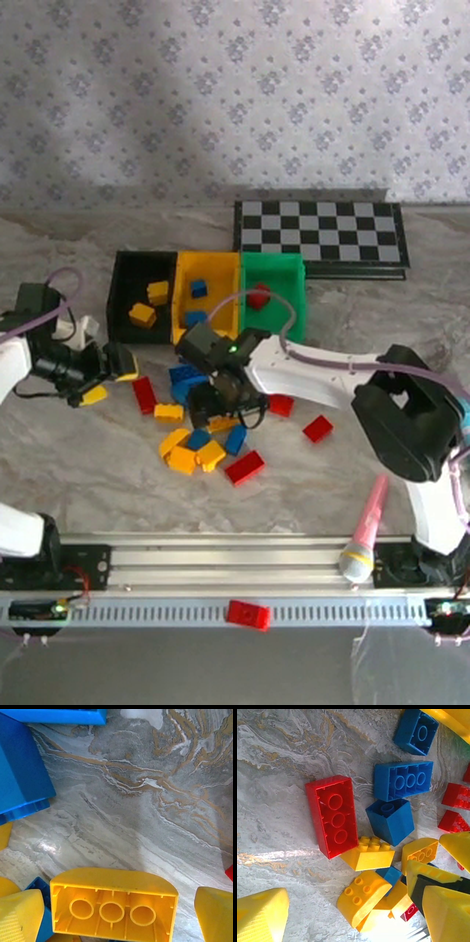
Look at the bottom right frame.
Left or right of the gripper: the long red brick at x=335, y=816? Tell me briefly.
My answer: left.
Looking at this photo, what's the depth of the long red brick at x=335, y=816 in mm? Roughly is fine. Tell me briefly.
Maybe 158 mm.
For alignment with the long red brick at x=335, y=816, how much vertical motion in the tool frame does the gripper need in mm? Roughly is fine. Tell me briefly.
Roughly 10 mm up.
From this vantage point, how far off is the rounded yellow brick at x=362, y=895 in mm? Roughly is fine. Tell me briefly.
206 mm from the camera.
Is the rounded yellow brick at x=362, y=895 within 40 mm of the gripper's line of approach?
No.
